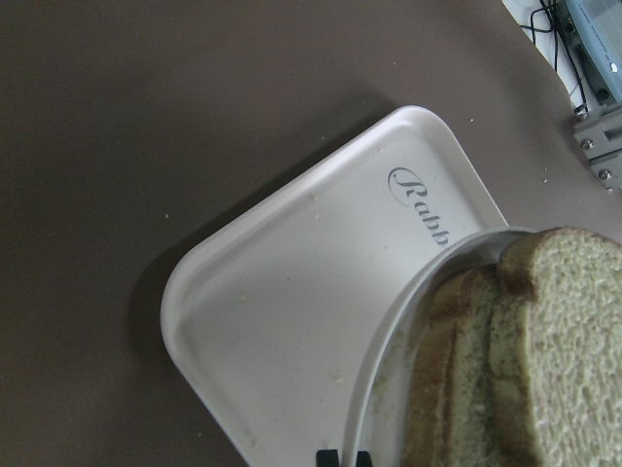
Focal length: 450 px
Can you tell me whether pixel x=557, y=109 or pixel x=188, y=18 is closer to the camera? Answer: pixel x=188, y=18
From this vantage point, how far off is pixel x=319, y=180? [mm] Roughly is fine. Answer: ~247 mm
From this vantage point, how far off is pixel x=166, y=336? [mm] Roughly is fine. Answer: ~182 mm
